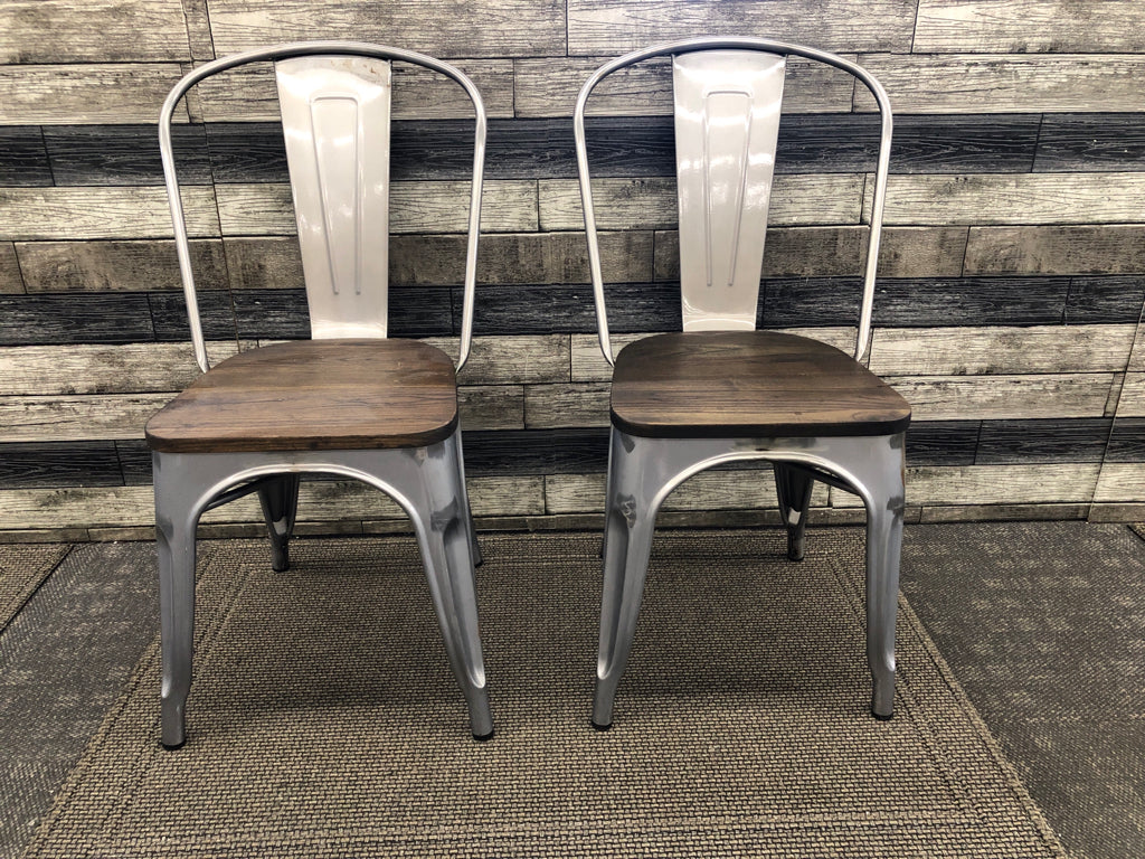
(1) i wonder if the silver metal frame at pixel (284, 471) is wider than 0.7 meters
(Y/N)
Solution: N.
(2) i wonder if the chair backrest at pixel (333, 179) is wider than 0.2 meters
(Y/N)
Solution: Y.
(3) i wonder if the curved metal back frame at pixel (296, 53) is wider than 0.25 meters
(Y/N)
Solution: Y.
(4) Quick question, how long is the metal chair at pixel (324, 374) (meters)? Number only.
Solution: 0.862
